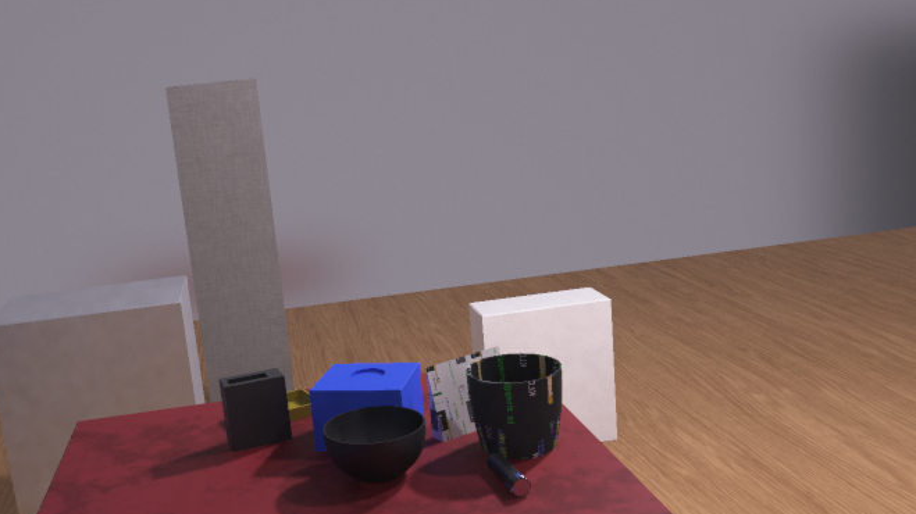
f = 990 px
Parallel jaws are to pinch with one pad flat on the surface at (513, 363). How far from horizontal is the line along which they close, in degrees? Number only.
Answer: 1
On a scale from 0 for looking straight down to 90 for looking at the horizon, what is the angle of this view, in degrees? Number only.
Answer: 78
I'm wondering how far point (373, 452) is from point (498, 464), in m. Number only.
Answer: 0.12
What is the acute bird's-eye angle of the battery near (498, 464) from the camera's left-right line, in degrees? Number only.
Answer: 71
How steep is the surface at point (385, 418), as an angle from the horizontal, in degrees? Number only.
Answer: 83
